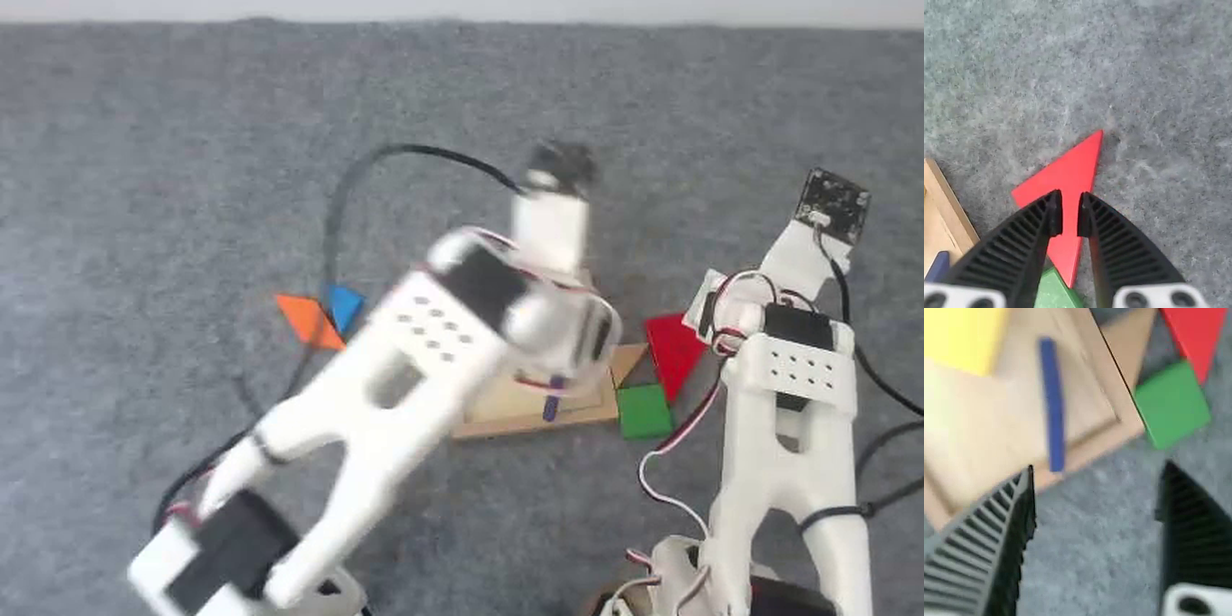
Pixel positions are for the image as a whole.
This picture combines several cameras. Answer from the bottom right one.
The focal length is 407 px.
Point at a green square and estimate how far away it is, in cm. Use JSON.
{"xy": [1171, 403], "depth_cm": 21.8}
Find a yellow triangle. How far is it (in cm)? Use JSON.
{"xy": [948, 311], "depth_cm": 19.0}
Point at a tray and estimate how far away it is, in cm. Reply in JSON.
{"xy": [1083, 323], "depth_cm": 20.8}
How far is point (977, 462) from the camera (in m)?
0.21
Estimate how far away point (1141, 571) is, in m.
0.23
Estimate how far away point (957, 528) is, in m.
0.10
